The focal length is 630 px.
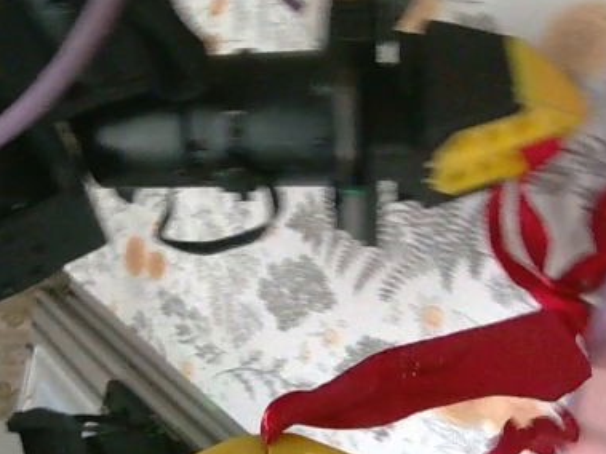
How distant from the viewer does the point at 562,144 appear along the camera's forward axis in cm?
25.2

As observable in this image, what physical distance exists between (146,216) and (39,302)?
0.26 metres

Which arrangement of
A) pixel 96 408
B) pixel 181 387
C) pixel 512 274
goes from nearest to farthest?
1. pixel 512 274
2. pixel 181 387
3. pixel 96 408

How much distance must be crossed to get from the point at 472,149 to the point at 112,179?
145 millimetres

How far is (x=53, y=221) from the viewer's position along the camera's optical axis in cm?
23.3

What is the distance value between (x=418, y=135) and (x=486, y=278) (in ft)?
0.48

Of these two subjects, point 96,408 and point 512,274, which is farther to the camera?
point 96,408

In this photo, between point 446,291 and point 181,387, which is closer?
point 446,291

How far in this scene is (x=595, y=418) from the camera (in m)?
0.24

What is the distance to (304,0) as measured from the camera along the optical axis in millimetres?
467

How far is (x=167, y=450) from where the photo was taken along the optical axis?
1.703ft

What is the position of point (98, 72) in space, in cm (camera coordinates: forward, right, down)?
(20.8, -7.0, -5.3)

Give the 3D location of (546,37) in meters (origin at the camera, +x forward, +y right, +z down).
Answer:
(0.337, 0.128, -0.100)

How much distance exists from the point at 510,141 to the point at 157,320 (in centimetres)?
41.0

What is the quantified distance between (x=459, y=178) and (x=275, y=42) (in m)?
0.28

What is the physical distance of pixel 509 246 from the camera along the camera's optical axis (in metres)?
0.33

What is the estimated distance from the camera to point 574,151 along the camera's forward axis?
0.32 meters

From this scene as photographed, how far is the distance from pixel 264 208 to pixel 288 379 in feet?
0.42

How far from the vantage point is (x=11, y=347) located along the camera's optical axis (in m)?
0.76

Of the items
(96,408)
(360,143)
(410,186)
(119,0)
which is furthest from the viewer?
(96,408)

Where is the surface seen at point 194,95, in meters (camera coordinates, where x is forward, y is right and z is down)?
(0.237, -0.042, -0.051)

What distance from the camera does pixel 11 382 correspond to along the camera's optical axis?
77.3 cm

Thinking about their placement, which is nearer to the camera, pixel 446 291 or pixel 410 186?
pixel 410 186
